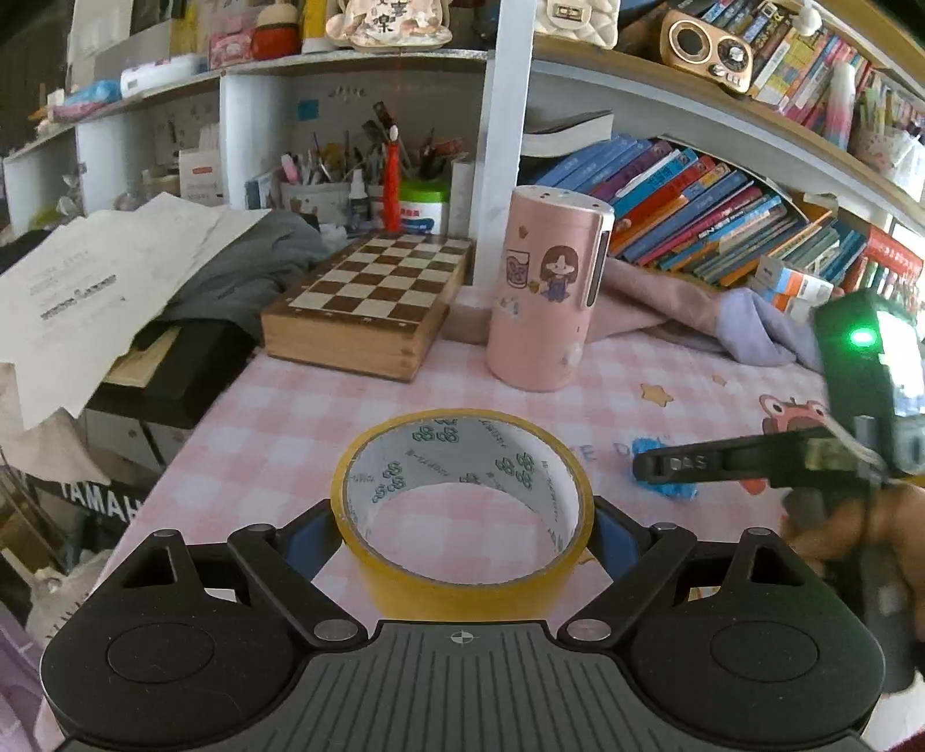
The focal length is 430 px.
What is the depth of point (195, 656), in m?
0.047
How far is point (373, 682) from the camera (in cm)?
4.9
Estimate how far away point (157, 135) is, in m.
0.655
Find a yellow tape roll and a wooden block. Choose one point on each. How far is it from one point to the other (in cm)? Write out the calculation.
Yellow tape roll: pixel (506, 453), depth: about 16.0 cm
Wooden block: pixel (370, 312), depth: about 35.8 cm
Gap in the image plane: about 13.5 cm
Depth gap = 35.8 - 16.0 = 19.8 cm
Straight-line distance = sqrt(gap in the image plane^2 + depth gap^2) = sqrt(13.5^2 + 19.8^2) = 24.0 cm
